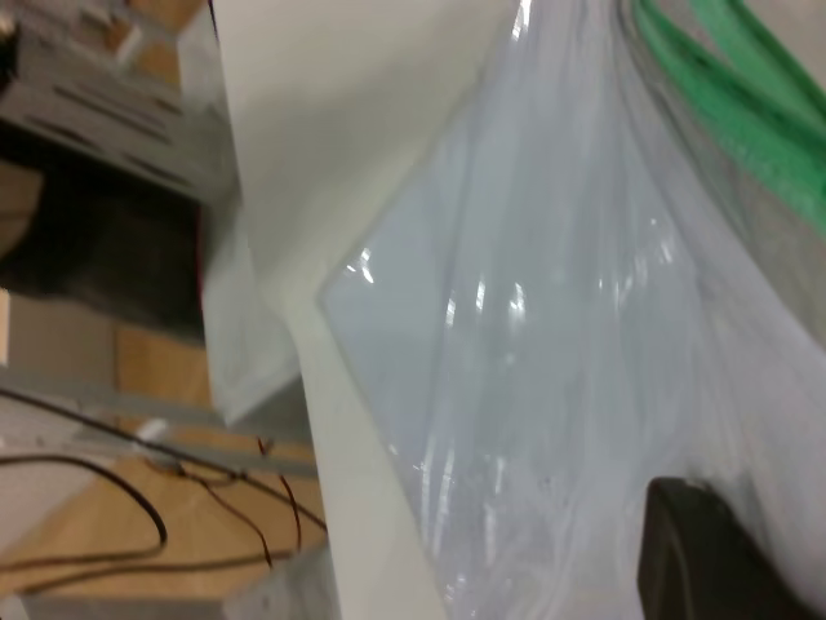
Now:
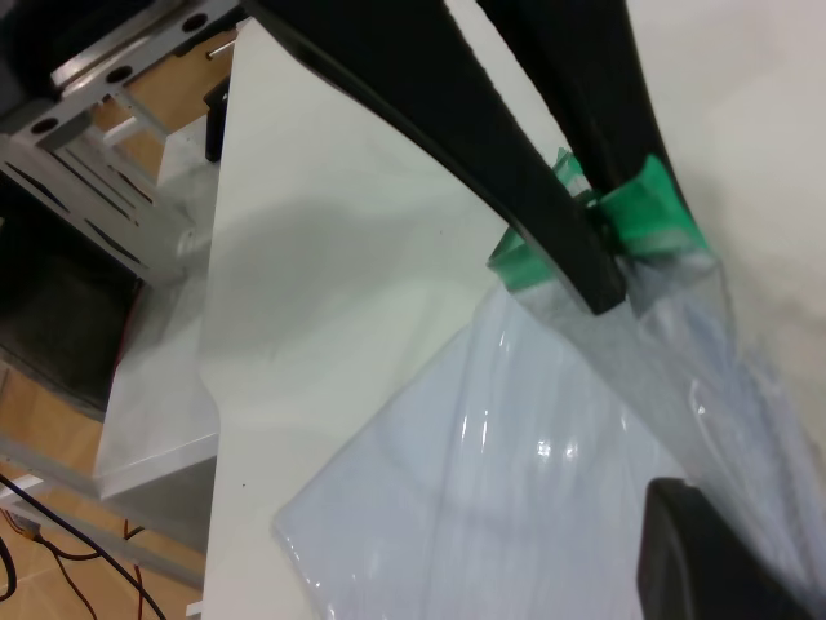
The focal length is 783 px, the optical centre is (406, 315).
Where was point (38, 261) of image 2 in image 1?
[89, 209]
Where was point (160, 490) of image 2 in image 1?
[278, 403]
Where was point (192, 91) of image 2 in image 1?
out of view
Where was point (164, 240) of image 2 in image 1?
[206, 153]
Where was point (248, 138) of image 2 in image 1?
[245, 14]
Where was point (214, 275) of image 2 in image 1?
[252, 185]
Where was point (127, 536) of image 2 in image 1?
[263, 452]
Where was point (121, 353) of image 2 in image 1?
[202, 278]
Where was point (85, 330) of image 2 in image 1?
[159, 265]
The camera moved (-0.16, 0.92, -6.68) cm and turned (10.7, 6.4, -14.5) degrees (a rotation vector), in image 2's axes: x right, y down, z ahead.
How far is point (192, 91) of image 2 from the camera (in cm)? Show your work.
Same point in image 1: out of view, so can't triangulate
Estimated depth ≈ 193.0 cm
